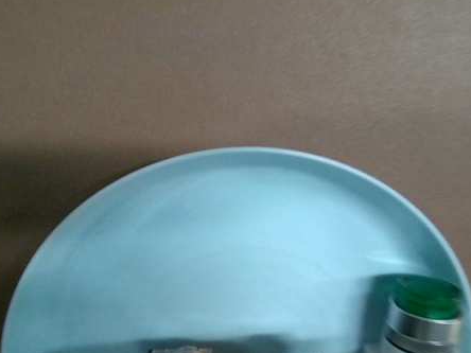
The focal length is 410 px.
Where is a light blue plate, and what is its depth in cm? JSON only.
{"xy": [262, 254], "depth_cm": 16.3}
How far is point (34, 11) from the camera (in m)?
0.14
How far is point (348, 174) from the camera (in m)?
0.14
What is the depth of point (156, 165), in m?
0.14
